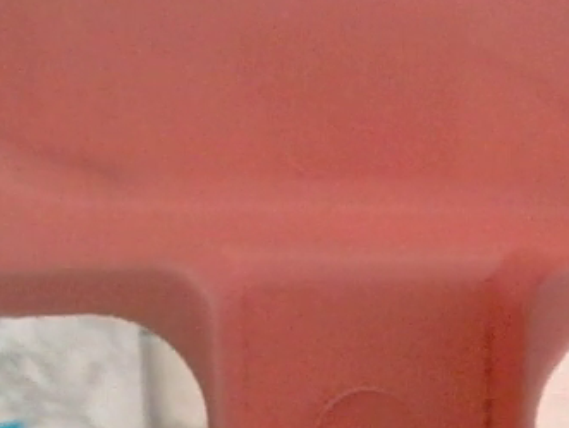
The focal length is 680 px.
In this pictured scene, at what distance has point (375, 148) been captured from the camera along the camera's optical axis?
0.272 feet

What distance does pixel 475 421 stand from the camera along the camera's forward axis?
5.3cm

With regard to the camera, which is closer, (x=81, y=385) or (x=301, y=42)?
(x=301, y=42)

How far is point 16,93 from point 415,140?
4.9cm

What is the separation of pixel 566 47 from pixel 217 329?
0.056m

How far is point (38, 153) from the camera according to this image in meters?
0.088

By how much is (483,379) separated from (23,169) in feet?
0.200

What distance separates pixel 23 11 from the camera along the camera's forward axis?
0.088 metres

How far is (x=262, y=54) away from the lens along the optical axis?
0.084 metres

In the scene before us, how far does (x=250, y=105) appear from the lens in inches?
3.34

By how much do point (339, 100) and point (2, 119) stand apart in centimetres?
4.2

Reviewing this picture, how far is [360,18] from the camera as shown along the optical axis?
0.083 meters

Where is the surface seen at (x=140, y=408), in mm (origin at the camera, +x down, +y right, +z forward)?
(248, -183, 866)

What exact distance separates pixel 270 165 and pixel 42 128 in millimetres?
29

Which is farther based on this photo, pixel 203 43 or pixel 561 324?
pixel 203 43

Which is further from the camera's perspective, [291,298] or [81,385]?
[81,385]

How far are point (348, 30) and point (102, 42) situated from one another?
0.098 ft

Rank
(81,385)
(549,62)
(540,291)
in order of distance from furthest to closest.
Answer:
(81,385), (549,62), (540,291)

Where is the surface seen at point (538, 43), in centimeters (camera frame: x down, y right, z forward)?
(-2.1, 3.1, 8.0)

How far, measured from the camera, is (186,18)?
0.085 m

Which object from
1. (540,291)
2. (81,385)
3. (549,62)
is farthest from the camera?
(81,385)

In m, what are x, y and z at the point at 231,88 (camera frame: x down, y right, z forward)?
(-0.015, -0.006, 0.085)

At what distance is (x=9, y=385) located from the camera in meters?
0.613
